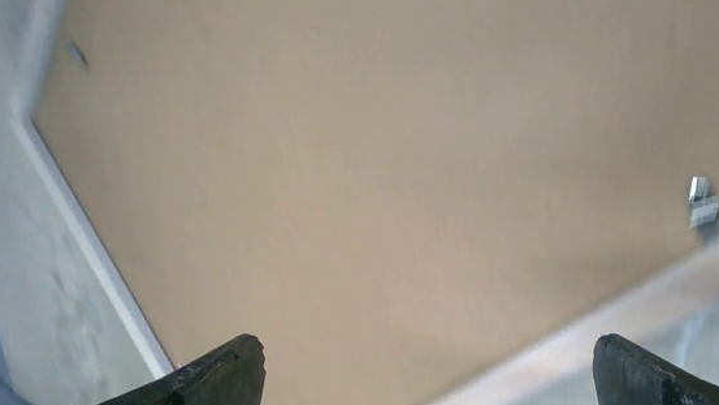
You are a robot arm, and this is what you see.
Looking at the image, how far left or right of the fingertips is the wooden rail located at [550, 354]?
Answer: right: 1.8 in
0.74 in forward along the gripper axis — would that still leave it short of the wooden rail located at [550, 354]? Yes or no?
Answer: yes
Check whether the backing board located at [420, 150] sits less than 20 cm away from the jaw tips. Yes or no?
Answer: yes
